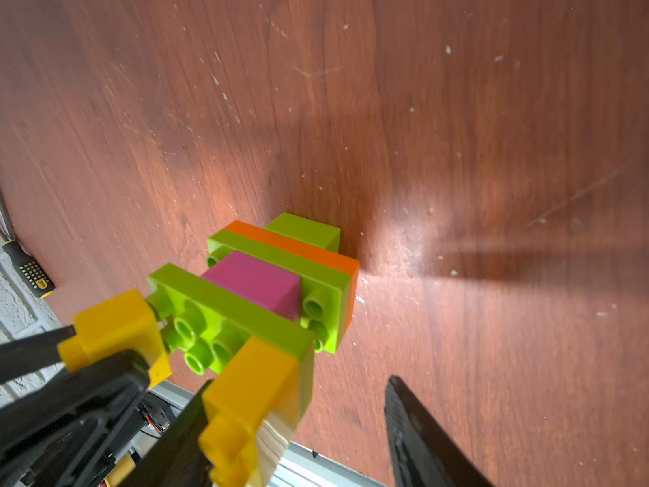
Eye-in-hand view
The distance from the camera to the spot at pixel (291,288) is 4 inches.
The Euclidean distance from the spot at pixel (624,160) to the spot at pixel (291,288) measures 4 inches.
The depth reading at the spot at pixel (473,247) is 4 inches.
